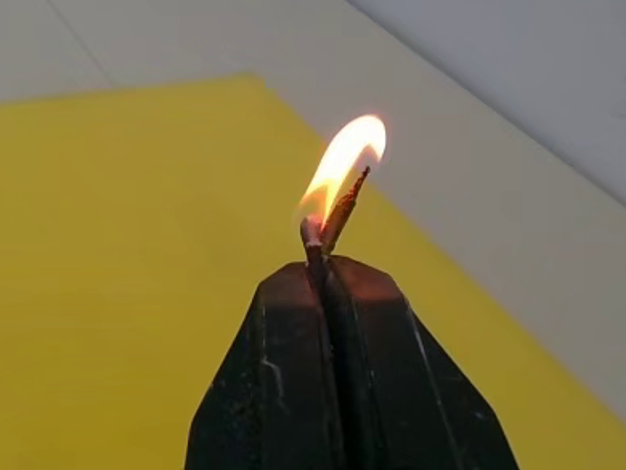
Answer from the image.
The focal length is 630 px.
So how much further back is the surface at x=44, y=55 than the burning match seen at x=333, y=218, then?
0.367 m.
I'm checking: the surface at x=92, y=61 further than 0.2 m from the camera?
Yep.
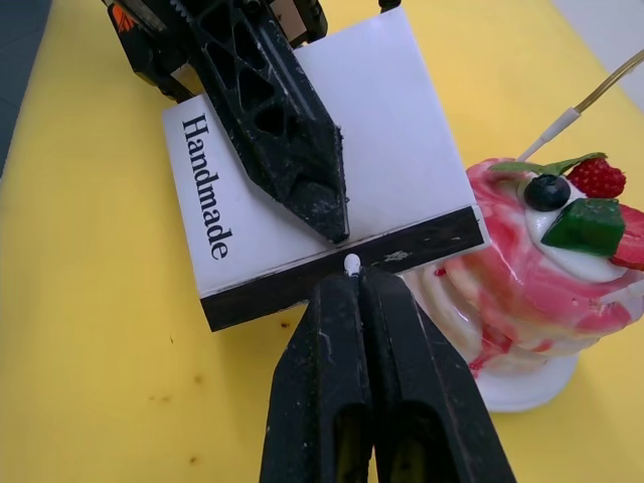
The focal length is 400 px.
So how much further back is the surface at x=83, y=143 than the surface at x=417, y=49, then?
0.078 m.
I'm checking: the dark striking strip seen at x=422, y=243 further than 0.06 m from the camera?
Yep.
